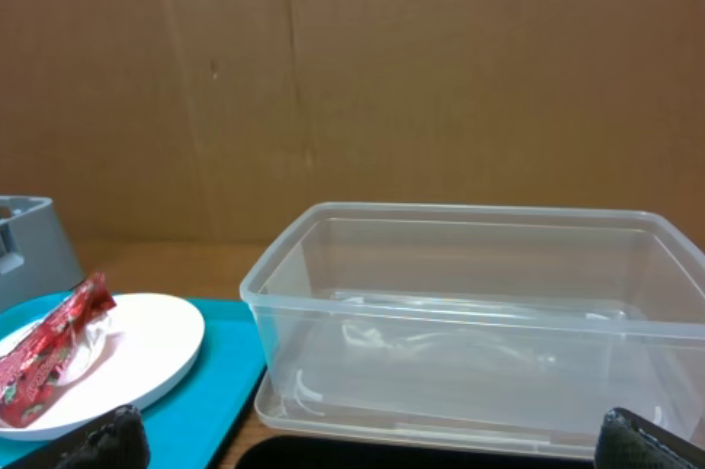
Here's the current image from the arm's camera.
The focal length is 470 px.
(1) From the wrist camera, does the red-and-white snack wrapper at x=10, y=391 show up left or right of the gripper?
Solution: left
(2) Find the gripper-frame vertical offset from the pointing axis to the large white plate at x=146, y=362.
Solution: 18.0 centimetres down
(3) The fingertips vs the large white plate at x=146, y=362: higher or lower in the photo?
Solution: lower
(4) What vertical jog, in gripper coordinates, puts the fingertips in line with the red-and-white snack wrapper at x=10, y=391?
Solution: 15.4 centimetres down
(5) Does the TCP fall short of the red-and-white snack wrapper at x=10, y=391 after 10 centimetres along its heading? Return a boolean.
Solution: true
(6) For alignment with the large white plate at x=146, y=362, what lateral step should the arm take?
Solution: 19.6 centimetres left
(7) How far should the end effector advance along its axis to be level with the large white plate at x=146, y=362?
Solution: 26.2 centimetres
